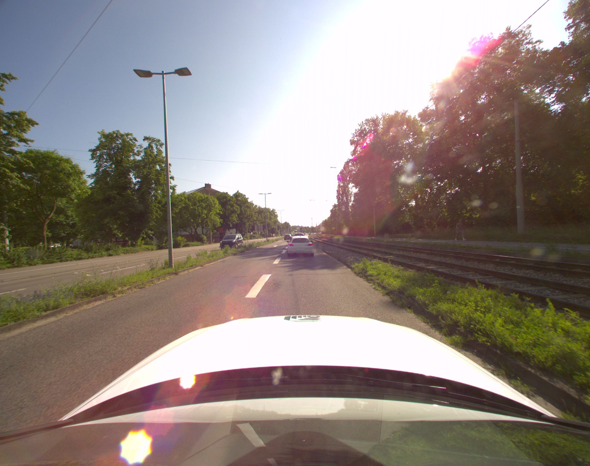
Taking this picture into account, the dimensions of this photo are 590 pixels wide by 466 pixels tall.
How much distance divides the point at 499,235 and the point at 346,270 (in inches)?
589

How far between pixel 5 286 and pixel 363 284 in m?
13.8

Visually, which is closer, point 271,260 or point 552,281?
point 552,281

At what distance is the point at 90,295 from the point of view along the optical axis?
5.48 metres

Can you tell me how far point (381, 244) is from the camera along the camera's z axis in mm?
21653

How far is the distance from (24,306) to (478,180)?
114 ft

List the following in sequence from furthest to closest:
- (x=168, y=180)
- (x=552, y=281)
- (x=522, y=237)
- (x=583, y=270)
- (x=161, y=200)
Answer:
(x=161, y=200)
(x=522, y=237)
(x=168, y=180)
(x=583, y=270)
(x=552, y=281)

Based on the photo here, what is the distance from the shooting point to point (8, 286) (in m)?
8.76

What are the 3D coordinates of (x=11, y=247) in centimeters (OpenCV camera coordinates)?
(-1911, 102, 1469)

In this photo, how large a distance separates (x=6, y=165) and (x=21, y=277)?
7056mm

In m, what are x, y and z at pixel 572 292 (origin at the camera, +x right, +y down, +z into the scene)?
(5.88, 1.28, 4.75)

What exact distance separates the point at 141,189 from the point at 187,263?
1975 centimetres

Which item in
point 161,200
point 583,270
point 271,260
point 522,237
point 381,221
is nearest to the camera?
point 583,270

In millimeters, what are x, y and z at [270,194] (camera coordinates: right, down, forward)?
(-5047, -6580, 39408)

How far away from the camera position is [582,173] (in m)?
17.5

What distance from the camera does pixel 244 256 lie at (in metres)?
16.5

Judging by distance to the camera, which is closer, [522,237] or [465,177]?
[522,237]

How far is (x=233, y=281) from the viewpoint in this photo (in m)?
7.30

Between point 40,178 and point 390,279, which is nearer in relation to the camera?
point 390,279

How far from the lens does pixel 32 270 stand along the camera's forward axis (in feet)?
41.7

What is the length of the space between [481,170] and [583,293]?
99.0ft

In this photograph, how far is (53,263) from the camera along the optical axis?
16058 millimetres

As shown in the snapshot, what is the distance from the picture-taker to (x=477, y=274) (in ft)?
22.7
